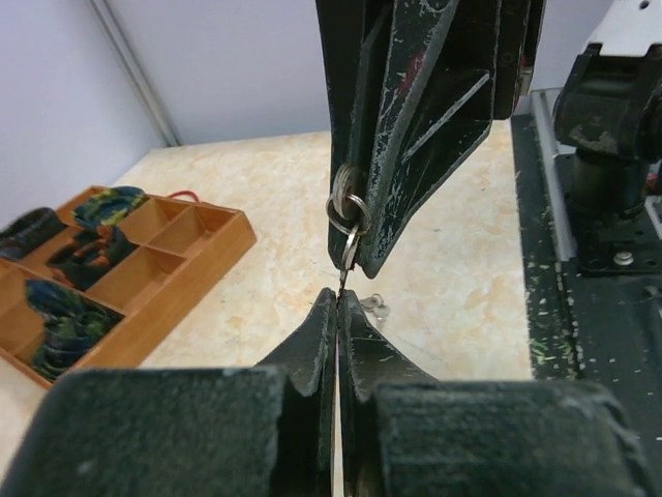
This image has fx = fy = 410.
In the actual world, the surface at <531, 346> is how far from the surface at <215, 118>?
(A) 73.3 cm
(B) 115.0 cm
(A) 73.3 cm
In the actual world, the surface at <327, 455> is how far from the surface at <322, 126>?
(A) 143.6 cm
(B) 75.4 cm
(B) 75.4 cm
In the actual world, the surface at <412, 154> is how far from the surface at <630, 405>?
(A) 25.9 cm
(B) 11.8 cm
(A) 25.9 cm
